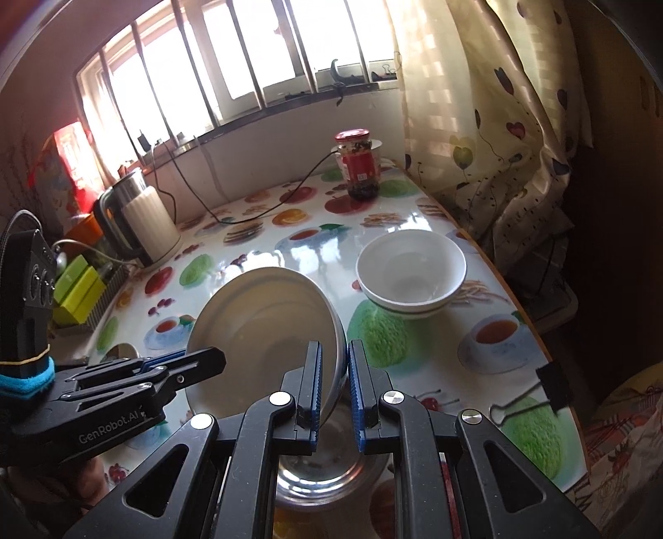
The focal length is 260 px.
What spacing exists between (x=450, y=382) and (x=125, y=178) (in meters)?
0.688

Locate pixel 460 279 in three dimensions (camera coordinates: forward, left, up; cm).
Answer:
(21.3, -12.0, 0.2)

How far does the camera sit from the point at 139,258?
1.608 ft

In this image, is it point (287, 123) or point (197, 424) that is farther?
point (287, 123)

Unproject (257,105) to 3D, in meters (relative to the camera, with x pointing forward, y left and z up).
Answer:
(0.574, 0.208, 0.501)

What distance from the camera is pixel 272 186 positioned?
2.220 feet

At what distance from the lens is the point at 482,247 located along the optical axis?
506mm

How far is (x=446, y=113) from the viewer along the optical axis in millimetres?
400

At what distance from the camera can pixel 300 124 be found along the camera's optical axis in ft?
1.857

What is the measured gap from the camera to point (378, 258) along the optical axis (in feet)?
0.906

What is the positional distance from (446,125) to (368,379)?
0.539 meters

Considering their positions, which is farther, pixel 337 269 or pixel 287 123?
pixel 287 123

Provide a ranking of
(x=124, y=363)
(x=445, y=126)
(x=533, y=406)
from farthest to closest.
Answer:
1. (x=445, y=126)
2. (x=533, y=406)
3. (x=124, y=363)

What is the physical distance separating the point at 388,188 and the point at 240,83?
0.527 meters

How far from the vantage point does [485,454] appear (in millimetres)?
46

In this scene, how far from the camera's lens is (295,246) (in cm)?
42.1

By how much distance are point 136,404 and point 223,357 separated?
2.84 inches
